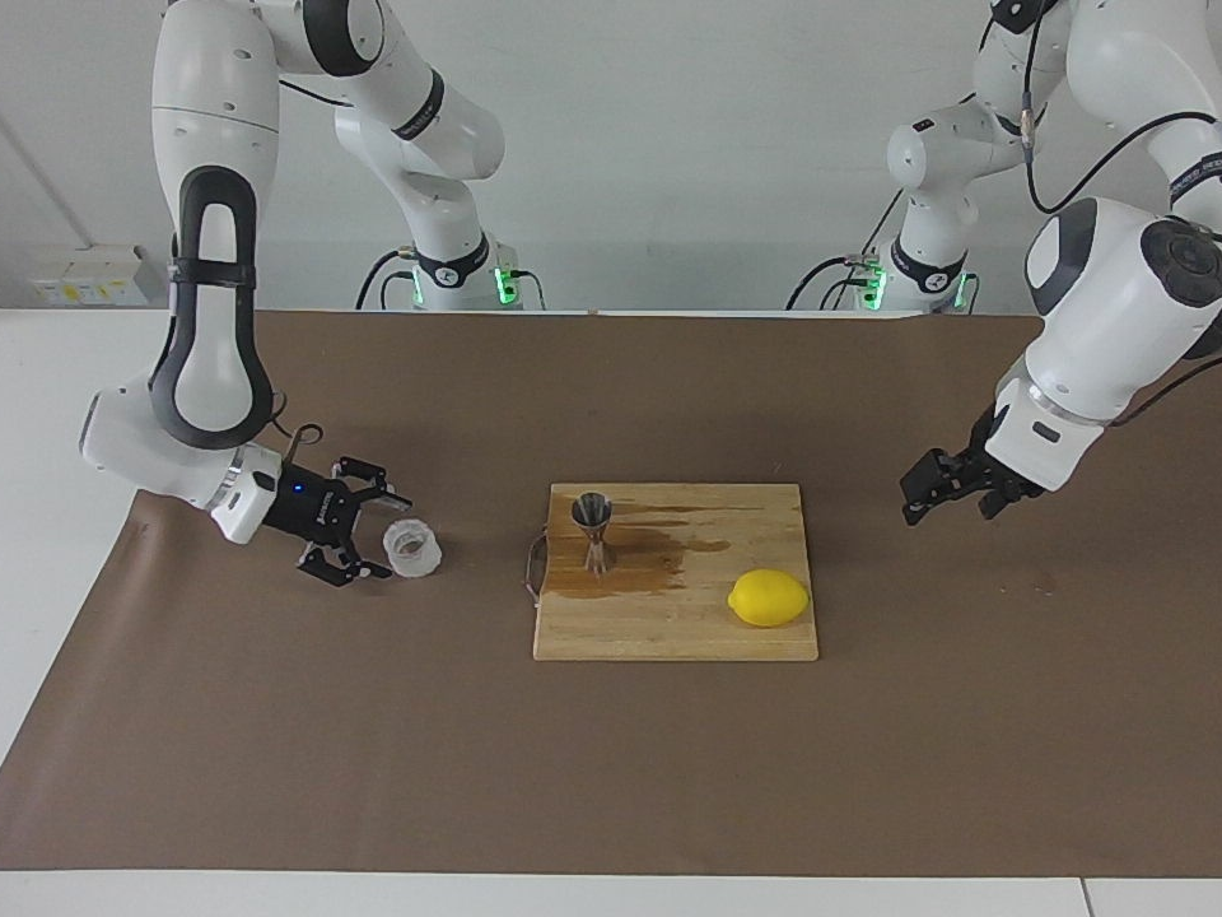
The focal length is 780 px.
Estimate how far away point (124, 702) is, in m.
0.873
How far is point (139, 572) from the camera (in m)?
0.965
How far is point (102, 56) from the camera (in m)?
1.514
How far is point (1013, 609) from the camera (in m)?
0.949
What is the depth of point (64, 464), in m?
1.063
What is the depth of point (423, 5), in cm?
145.5
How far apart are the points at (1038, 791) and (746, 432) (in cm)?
56.0
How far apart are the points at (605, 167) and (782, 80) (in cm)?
42.0
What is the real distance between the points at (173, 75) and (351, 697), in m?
0.647
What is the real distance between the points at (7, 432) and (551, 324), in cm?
77.1
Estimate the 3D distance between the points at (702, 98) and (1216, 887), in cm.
151.9
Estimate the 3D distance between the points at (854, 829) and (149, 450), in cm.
80.4
